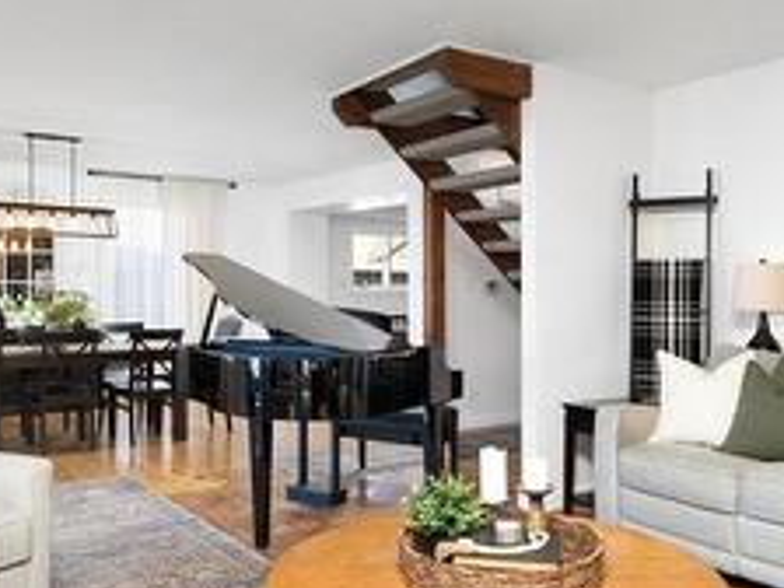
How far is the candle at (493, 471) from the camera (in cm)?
214.5
